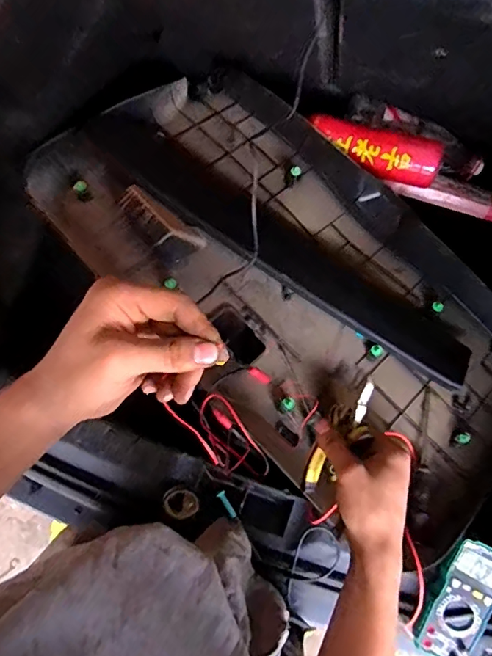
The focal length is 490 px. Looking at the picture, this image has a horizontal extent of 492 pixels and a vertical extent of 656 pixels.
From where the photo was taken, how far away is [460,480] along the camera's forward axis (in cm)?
71.0

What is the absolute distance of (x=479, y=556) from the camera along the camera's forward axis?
0.66m

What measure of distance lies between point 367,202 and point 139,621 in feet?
2.53

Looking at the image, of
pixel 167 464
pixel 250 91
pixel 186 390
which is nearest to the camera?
pixel 186 390

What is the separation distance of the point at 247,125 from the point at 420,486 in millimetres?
717

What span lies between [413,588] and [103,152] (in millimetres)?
817

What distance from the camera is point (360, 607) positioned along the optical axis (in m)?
0.39

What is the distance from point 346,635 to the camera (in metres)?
0.39

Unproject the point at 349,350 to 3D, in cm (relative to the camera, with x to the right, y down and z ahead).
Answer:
(17.1, 3.7, 79.8)

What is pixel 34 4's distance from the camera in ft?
2.38

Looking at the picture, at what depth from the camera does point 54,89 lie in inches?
32.20

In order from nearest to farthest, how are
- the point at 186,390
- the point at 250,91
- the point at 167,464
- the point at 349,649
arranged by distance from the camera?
the point at 186,390 → the point at 349,649 → the point at 167,464 → the point at 250,91

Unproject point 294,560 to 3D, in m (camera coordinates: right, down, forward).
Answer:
(0.072, 0.340, 0.710)

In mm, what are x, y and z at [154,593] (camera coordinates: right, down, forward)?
(-70, 205, 379)

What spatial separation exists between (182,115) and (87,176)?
0.23 metres

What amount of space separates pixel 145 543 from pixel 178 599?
50mm

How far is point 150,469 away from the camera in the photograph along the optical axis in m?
0.74

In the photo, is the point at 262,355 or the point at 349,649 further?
the point at 262,355

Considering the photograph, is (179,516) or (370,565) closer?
(370,565)

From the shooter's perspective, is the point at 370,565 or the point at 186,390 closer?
the point at 186,390

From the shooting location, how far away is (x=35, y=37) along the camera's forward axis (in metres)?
0.75

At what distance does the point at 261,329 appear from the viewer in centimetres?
79.7

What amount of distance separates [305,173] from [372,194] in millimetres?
132
